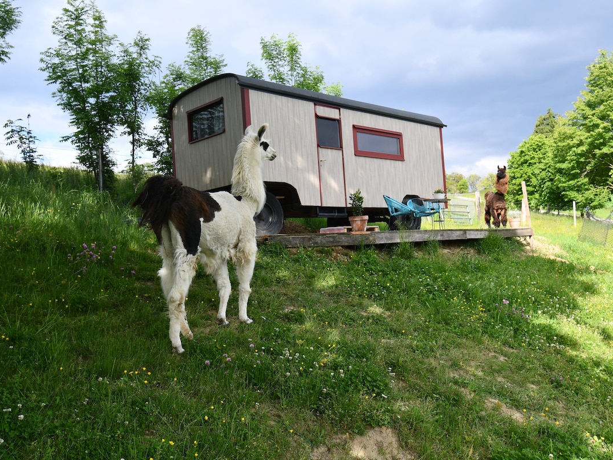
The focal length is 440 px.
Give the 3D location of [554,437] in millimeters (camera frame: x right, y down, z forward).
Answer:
(2032, 1699, 3623)

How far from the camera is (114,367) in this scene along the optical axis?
11.0ft

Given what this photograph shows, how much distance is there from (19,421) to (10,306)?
1814 millimetres

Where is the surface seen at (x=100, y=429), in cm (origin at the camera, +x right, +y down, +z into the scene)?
(-126, 122, 270)

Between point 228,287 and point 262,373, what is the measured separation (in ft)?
4.13

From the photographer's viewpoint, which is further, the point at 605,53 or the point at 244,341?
the point at 605,53

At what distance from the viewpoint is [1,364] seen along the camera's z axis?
10.5ft

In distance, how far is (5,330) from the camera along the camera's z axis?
3614 millimetres

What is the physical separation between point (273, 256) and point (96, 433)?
4339mm

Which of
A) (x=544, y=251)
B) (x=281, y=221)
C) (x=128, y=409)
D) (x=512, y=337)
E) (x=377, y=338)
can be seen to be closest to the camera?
(x=128, y=409)

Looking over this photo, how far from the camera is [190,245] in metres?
3.96

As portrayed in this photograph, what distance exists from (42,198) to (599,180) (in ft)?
109

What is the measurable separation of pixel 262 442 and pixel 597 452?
2.65 m

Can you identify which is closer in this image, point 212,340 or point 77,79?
point 212,340

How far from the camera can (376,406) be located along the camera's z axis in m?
3.48

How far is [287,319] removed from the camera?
4984 mm

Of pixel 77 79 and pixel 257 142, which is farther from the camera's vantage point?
pixel 77 79

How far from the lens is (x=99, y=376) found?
3.27 metres

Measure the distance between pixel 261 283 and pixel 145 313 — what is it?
1.77m

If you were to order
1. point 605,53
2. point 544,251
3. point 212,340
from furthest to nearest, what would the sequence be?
1. point 605,53
2. point 544,251
3. point 212,340

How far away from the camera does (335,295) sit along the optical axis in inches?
233

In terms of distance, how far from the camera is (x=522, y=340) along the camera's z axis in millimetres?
5607

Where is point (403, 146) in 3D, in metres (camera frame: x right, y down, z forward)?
(2.46, -2.12, 11.20)
